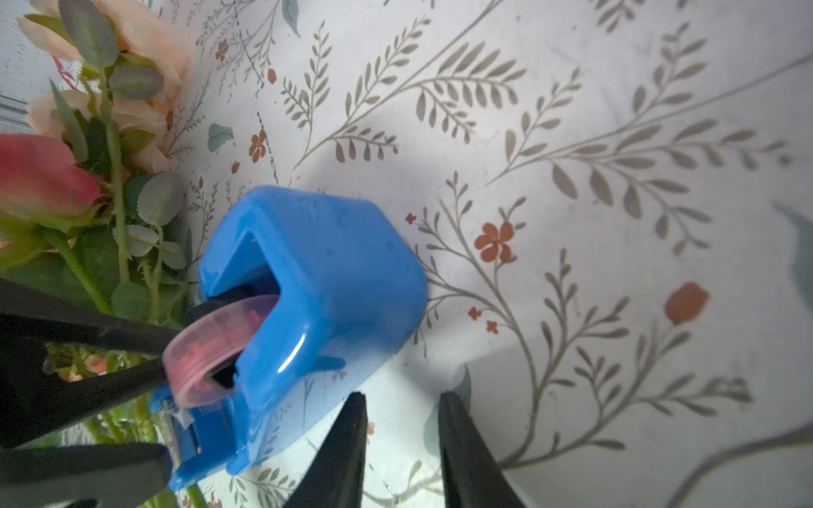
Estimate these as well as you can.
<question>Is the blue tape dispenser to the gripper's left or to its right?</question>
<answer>left</answer>
